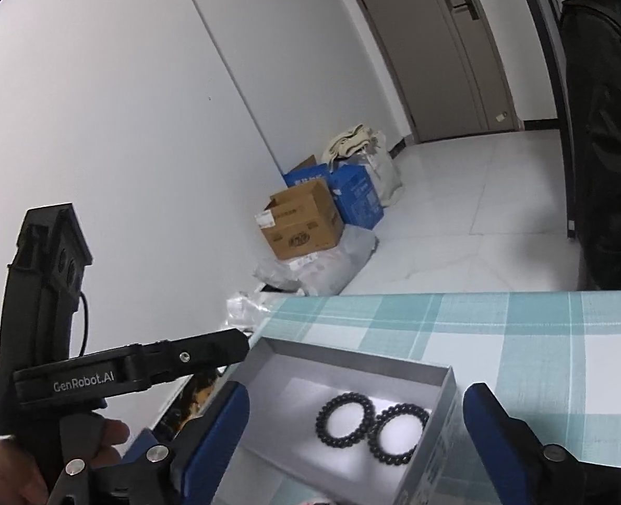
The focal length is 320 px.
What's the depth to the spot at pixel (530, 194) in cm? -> 114.3 centimetres
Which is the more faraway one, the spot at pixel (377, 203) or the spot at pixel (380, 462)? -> the spot at pixel (377, 203)
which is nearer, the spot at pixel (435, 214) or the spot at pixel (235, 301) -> the spot at pixel (235, 301)
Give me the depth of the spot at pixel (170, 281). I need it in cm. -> 102.2 centimetres
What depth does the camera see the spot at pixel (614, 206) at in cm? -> 25.8 centimetres
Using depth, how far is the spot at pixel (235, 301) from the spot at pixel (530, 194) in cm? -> 129.0 centimetres
